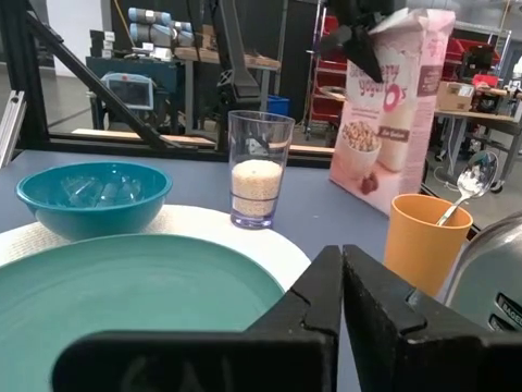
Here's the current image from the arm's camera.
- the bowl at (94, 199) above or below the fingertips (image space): above
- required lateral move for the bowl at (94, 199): left
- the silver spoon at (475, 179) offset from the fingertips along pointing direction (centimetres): 24.4
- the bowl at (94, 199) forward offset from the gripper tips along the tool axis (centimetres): 31.1
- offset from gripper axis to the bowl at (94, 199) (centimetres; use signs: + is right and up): [-27.5, -10.0]
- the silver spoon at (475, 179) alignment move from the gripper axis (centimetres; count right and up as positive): [16.3, -5.2]
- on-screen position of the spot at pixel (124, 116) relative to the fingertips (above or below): above
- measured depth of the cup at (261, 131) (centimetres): 41.8
